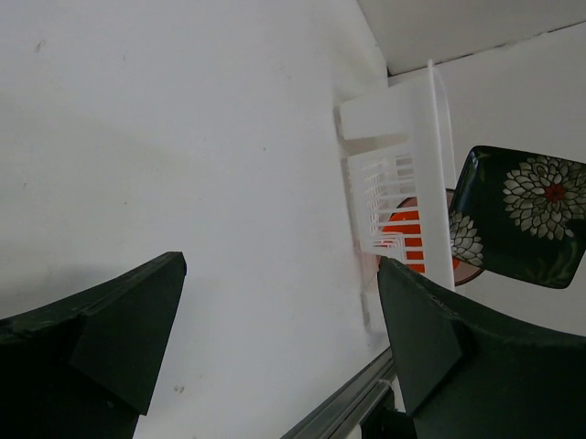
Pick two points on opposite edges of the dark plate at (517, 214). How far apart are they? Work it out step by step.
Real size ≈ 19.3 cm
Edge pixels: (508, 276), (533, 154)
Size in the image = √((533 - 508)² + (276 - 154)²) = 125 px
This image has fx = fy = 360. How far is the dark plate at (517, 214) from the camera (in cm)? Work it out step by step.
Distance from the camera = focal length · real size / size in the image = 360 · 19.3 / 125 = 55.6 cm
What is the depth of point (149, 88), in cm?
23.2
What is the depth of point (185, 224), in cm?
25.2
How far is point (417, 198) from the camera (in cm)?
49.6
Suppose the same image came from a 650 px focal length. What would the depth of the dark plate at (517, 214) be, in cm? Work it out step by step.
Distance from the camera = focal length · real size / size in the image = 650 · 19.3 / 125 = 100.4 cm
